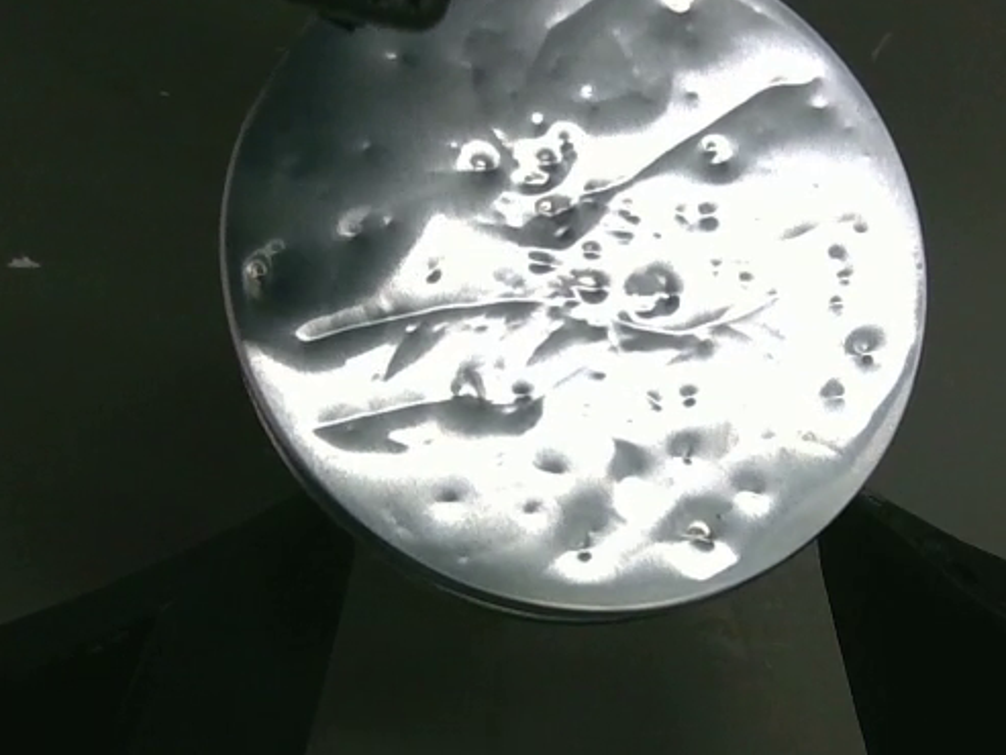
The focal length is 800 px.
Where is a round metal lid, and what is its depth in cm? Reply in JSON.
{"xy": [574, 272], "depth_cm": 8.7}
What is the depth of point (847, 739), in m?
0.19
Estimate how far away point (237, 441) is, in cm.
18.0
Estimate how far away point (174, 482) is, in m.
0.18
